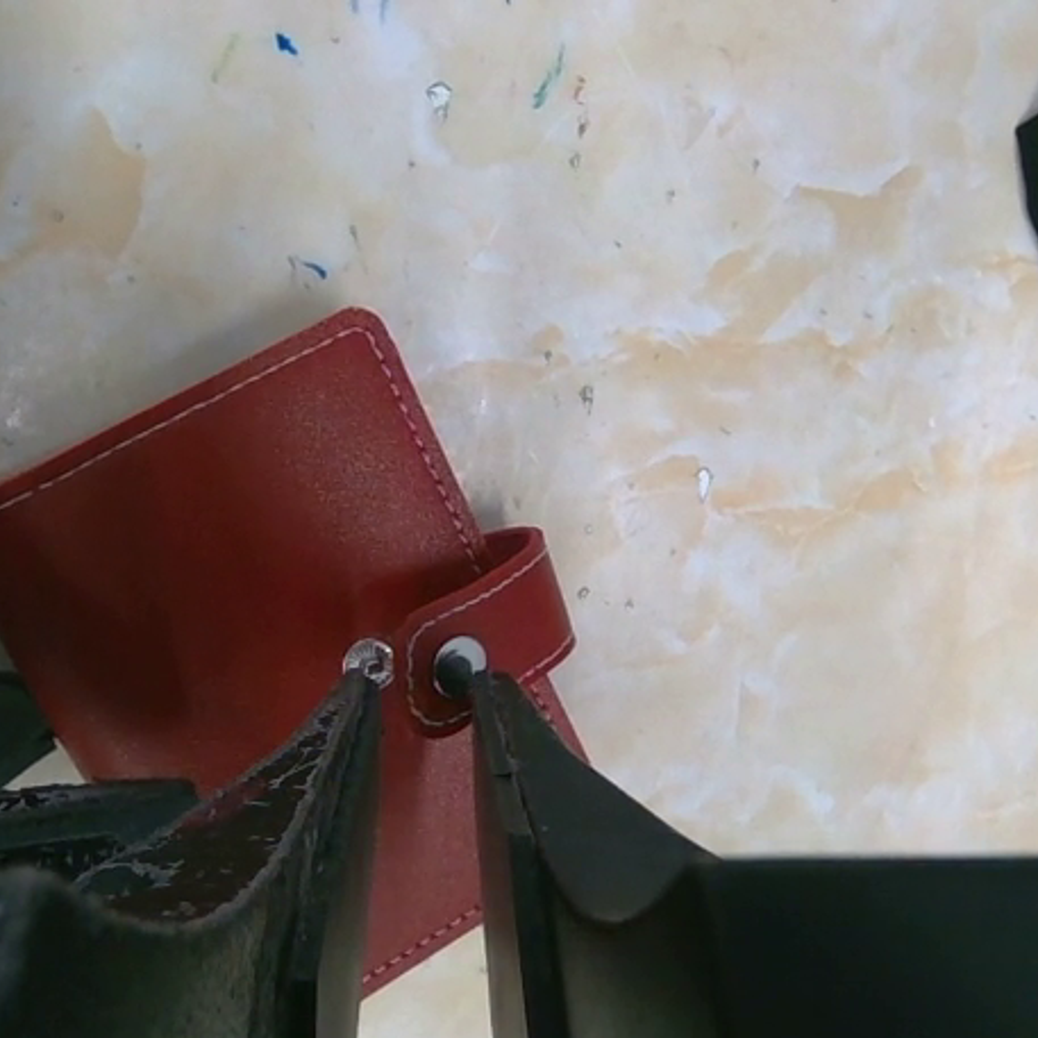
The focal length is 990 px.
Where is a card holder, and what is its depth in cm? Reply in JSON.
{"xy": [221, 571], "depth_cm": 14.8}
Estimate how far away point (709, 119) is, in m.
0.176
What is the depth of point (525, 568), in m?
0.155
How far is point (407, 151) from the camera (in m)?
0.162
